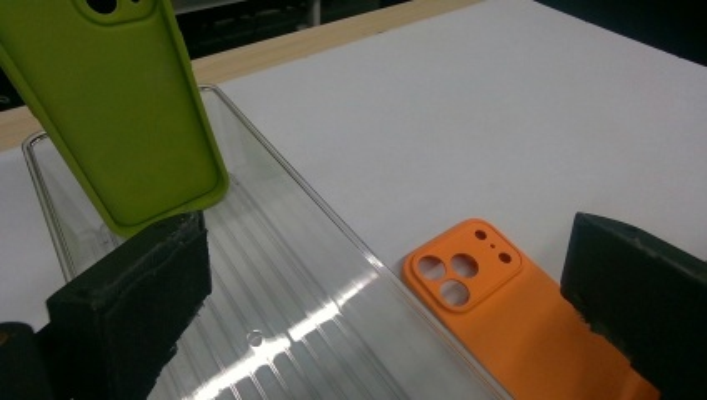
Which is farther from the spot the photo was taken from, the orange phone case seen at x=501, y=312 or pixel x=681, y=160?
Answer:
Ranking the orange phone case seen at x=501, y=312 and pixel x=681, y=160 by depth, the farther comes out as pixel x=681, y=160.
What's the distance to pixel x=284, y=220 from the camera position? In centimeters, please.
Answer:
The camera is separated from pixel x=284, y=220 by 24.6 cm.
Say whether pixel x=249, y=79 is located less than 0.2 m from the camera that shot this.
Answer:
no
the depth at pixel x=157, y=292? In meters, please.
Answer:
Measured from the camera, pixel x=157, y=292 is 0.067 m away.
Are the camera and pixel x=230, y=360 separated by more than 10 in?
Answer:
no
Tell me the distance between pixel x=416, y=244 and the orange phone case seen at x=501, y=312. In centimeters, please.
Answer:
Straight-line distance, pixel x=416, y=244 to the orange phone case seen at x=501, y=312: 6.6 cm.
